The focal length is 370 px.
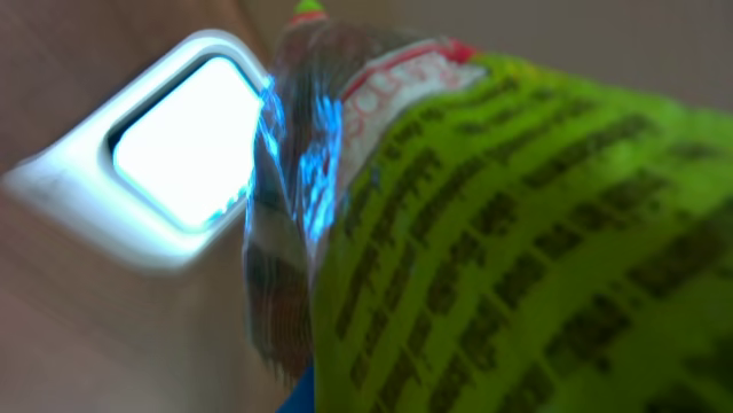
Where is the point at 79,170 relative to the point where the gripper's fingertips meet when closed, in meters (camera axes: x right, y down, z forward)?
(-0.138, -0.052, 0.085)

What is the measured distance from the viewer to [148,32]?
25.2 cm

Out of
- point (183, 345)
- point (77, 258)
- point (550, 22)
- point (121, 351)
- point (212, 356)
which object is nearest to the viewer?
point (550, 22)

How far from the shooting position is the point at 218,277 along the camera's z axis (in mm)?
306

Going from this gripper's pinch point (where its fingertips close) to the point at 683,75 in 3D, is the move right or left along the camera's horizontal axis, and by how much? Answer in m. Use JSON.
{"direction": "right", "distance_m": 0.163}

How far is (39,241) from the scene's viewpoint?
21.4cm

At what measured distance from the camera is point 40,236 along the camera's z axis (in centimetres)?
21.3

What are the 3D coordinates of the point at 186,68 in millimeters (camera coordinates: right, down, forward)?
(-93, -72, 193)

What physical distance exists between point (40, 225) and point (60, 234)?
0.036ft

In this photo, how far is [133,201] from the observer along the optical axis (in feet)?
0.647

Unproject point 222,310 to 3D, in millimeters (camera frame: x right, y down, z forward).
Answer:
(-118, 88, 312)

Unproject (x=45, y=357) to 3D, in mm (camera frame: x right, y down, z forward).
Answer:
(-189, 90, 219)

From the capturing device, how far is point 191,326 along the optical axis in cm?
29.1

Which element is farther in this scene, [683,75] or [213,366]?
[213,366]

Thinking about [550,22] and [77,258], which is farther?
[77,258]

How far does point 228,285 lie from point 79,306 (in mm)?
105

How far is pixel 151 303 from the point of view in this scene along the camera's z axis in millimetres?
265

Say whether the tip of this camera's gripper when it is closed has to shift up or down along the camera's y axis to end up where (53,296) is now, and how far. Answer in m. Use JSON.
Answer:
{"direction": "down", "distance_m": 0.020}

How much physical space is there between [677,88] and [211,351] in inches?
14.20

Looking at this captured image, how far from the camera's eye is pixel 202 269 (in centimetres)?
29.5

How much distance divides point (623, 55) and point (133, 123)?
0.257 meters

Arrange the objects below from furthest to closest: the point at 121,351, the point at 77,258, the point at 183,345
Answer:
the point at 183,345
the point at 121,351
the point at 77,258

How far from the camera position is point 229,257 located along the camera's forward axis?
0.314 m

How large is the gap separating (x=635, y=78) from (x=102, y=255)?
33.5 cm

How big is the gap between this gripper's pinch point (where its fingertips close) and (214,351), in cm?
26.1

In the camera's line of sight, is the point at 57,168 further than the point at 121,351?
No

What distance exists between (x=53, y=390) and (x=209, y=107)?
196mm
